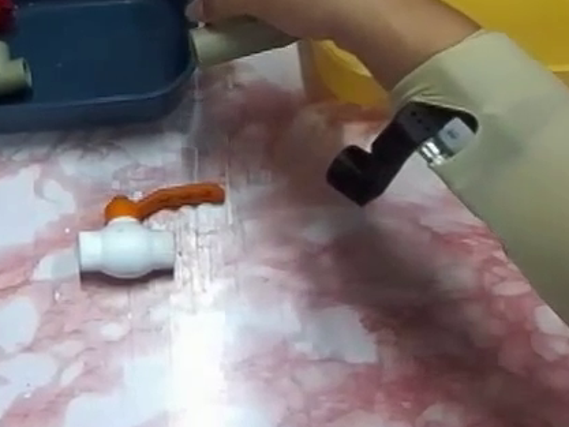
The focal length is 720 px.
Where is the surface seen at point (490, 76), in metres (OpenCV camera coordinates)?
(0.094, -0.067, 0.392)

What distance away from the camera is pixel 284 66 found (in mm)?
648

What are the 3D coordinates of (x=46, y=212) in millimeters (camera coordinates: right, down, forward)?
(-188, 2, 567)

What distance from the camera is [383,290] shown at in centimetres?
58.4

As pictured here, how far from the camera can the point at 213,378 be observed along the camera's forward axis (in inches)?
21.21

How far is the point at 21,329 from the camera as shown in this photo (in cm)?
53.0

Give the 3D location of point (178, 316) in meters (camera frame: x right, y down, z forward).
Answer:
(-0.077, 0.078, 0.552)

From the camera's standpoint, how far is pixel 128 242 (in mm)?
529

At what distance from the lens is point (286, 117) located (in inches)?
24.65

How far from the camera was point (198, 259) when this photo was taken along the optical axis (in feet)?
1.867

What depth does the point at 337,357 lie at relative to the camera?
1.831ft

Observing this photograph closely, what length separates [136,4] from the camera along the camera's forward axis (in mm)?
637
